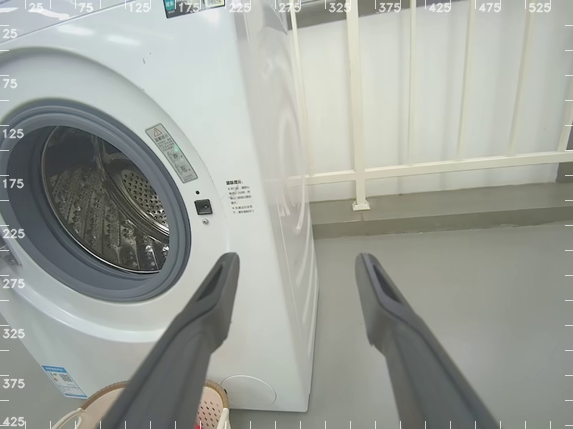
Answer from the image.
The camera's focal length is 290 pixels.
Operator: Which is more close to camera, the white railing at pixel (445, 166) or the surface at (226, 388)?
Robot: surface at (226, 388)
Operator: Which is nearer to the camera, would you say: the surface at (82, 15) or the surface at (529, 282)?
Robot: surface at (82, 15)
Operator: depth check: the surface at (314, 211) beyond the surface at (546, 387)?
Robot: yes
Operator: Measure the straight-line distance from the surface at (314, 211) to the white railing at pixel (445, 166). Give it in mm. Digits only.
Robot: 544
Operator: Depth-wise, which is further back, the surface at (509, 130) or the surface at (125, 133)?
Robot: surface at (509, 130)
